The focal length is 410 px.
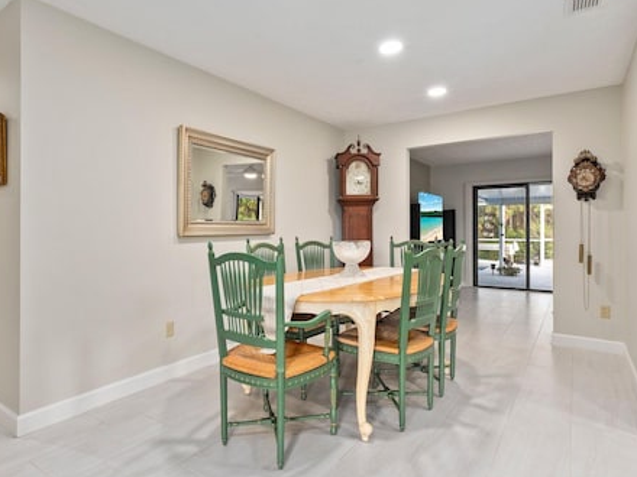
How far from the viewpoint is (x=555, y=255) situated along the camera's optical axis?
13.8 ft

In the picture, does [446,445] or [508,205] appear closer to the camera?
[446,445]

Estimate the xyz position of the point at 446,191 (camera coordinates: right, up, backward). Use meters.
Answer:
(2.48, 0.95, -8.23)

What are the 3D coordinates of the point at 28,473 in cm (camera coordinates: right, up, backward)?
(-134, -108, -180)

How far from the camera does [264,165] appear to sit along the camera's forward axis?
13.0 feet

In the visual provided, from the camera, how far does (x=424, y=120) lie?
4.84 meters

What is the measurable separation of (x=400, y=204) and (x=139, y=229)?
319cm

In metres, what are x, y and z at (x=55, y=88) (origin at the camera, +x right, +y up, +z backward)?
(-1.55, 0.89, -2.23)

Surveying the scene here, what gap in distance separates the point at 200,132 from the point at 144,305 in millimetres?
1415

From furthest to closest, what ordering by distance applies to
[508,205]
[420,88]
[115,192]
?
[508,205] → [420,88] → [115,192]

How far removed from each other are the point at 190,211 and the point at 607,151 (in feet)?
12.4

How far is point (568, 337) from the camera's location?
13.5ft

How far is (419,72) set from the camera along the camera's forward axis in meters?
3.44

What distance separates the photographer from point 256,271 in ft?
6.30

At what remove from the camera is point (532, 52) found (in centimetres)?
311

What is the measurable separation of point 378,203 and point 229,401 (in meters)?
3.19

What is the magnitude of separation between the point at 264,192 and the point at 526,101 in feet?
9.25

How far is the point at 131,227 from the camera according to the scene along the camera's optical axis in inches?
106

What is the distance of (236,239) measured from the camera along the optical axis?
3643mm

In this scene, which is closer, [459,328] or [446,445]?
[446,445]

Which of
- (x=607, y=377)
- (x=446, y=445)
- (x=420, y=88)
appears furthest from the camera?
(x=420, y=88)

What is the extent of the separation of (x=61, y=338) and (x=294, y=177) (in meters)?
2.79

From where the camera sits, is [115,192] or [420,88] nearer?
[115,192]
